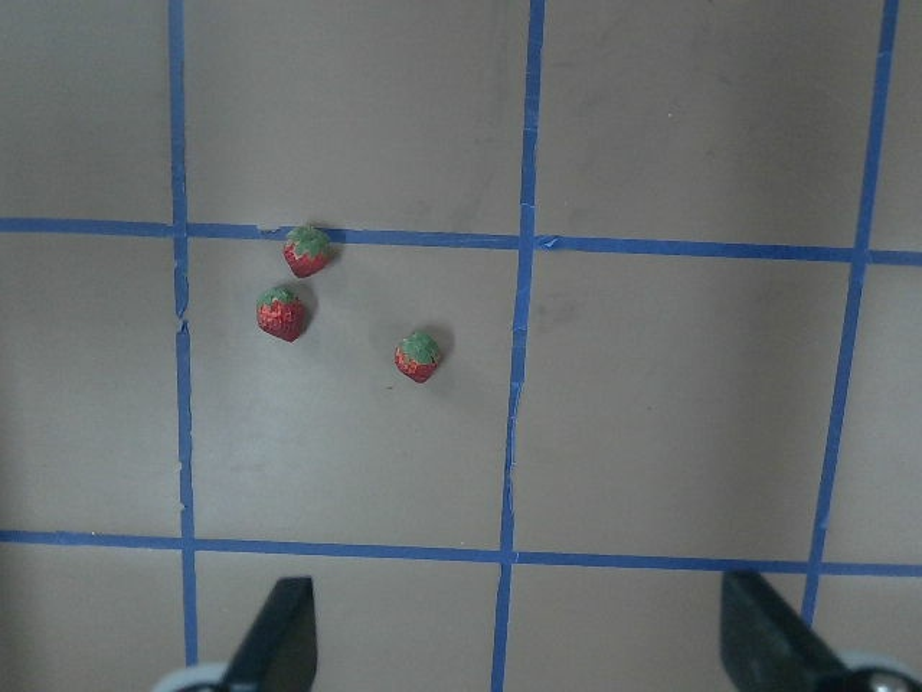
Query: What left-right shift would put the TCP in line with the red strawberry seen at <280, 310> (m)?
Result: left: 0.139 m
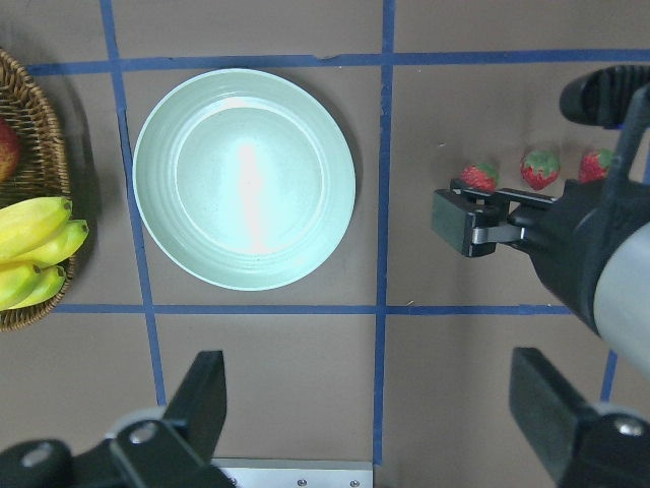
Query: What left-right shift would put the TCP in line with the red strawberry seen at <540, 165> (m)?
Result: right: 0.159 m
